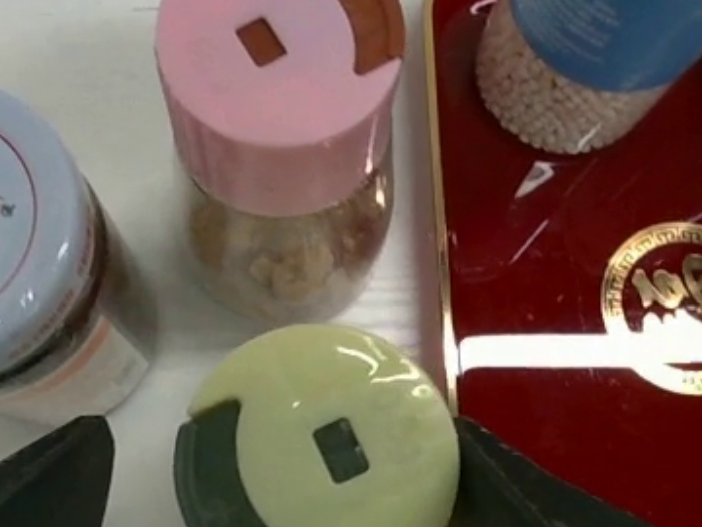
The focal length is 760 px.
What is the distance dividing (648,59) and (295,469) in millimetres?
148

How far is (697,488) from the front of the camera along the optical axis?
0.756 feet

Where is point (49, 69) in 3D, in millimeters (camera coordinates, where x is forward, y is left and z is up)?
(255, 101, 65)

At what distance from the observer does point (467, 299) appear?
0.789ft

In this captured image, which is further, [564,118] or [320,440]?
[564,118]

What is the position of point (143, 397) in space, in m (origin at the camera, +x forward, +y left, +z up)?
(0.225, 0.063, -0.041)

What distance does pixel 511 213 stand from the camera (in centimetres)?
25.1

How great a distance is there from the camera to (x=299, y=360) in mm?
120

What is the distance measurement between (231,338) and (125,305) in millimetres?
51

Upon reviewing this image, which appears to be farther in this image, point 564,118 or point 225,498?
point 564,118

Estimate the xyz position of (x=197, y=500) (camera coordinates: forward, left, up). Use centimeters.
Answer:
(11.3, 2.4, -3.7)

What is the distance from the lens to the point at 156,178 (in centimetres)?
24.6

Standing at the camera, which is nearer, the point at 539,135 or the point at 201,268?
the point at 201,268

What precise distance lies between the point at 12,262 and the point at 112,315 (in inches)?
1.55

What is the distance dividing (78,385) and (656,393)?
171mm

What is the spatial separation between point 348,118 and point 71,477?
0.080m

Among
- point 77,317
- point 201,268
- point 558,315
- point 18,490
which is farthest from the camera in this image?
point 558,315

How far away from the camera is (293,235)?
175 mm

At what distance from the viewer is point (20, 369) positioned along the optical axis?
14.9 centimetres

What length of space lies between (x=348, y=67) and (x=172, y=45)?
32 millimetres

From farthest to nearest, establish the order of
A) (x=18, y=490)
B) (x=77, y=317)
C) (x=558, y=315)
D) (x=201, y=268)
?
(x=558, y=315) → (x=201, y=268) → (x=77, y=317) → (x=18, y=490)

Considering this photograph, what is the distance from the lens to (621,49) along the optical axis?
0.201 metres

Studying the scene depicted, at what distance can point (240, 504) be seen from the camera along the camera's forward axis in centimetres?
11.3
